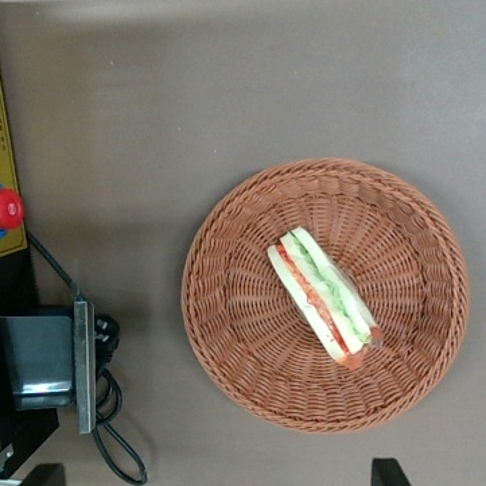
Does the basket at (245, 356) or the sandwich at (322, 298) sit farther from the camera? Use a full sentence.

From the camera's viewpoint, the farther of the basket at (245, 356) and the sandwich at (322, 298) is the basket.

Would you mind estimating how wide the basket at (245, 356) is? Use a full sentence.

The real-world width of the basket at (245, 356) is close to 0.288 m.

